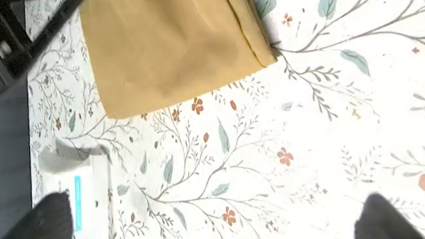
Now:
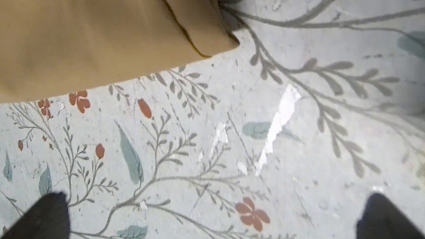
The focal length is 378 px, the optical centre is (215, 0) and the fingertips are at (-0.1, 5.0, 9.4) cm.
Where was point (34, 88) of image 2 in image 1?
[179, 93]
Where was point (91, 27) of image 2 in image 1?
[212, 56]
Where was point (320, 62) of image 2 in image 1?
[311, 67]
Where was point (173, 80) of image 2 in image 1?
[248, 86]
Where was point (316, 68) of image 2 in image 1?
[310, 70]
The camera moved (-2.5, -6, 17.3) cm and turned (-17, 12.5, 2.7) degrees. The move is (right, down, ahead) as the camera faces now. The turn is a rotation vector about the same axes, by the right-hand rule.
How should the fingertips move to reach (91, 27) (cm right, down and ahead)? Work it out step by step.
Match in image 1: (212, 56)
Lens distortion: small
Without the rotation = (212, 56) rotated by (17, -12.5, -2.7) degrees = (127, -55)
Shift in y = -55 - 27 = -82 px
Pixels from centre = -55 - 0 = -55 px
Depth = (focal length × move down - pixels from centre × move ahead) / shift = (378 × (-6) - (-55) × 17.3) / (-82) = (-2268 - (-951.5)) / (-82) = -1316.5 / (-82) = 16.1 cm
Right of the camera = (x - centre x) × depth / focal length = (91 - 215) × 16.1 / 378 = -5.3 cm
Down from the camera = (y - centre y) × depth / focal length = (27 - 0) × 16.1 / 378 = 1.2 cm
Offset = (right, down, depth) - fingertips = (-5.3, 1.2, 16.1) - (-0.1, 5.0, 9.4) = (-5.2, -3.8, 6.7) cm
Would closing now pinch that exact spot? no
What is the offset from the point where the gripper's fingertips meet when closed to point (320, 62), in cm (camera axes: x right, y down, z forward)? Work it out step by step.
Match in image 1: (311, 67)
Lens distortion: small
Without the rotation = (311, 67) rotated by (17, -12.5, -2.7) degrees = (226, -49)
Shift in y = -49 - 62 = -111 px
Pixels from centre = -49 - 0 = -49 px
Depth = (focal length × move down - pixels from centre × move ahead) / shift = (378 × (-6) - (-49) × 17.3) / (-111) = (-2268 - (-847.7)) / (-111) = -1420.3 / (-111) = 12.8 cm
Right of the camera = (x - centre x) × depth / focal length = (320 - 215) × 12.8 / 378 = 3.6 cm
Down from the camera = (y - centre y) × depth / focal length = (62 - 0) × 12.8 / 378 = 2.1 cm
Offset = (right, down, depth) - fingertips = (3.6, 2.1, 12.8) - (-0.1, 5.0, 9.4) = (3.7, -2.9, 3.4) cm
Would closing now pinch that exact spot? no
